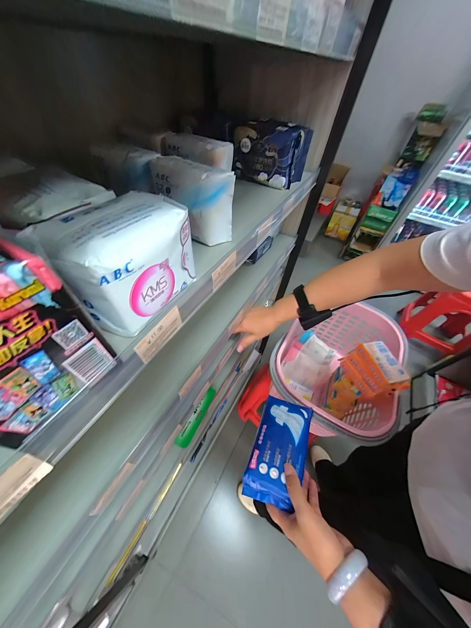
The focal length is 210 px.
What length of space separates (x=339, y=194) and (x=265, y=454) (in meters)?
2.475

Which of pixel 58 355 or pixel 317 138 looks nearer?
pixel 58 355

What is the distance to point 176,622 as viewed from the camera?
755mm

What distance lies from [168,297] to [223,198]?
14.2 centimetres

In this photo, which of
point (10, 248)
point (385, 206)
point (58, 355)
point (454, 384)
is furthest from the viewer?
point (385, 206)

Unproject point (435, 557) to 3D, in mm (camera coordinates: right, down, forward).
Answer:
(263, 320, 276)

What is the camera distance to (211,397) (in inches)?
24.04

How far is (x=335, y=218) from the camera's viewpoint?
2178 mm

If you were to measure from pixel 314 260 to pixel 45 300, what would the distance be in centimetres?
225.8

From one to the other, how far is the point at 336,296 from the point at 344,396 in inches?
14.23

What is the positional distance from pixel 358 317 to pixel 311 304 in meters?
0.370

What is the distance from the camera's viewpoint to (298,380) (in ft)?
2.346

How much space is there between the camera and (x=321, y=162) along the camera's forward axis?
51.9 cm

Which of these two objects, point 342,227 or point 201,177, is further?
point 342,227

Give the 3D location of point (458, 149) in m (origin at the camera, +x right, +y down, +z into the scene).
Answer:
(1.408, -1.040, 1.327)

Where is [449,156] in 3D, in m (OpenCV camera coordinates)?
(1.371, -1.012, 1.348)

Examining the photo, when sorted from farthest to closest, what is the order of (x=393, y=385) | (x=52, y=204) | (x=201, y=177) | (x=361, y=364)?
(x=361, y=364), (x=393, y=385), (x=201, y=177), (x=52, y=204)

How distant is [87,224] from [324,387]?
0.822 meters

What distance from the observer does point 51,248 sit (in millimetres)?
138

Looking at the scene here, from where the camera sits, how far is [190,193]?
250mm

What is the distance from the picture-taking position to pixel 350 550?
25.5cm

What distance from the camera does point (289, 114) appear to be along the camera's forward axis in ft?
1.586
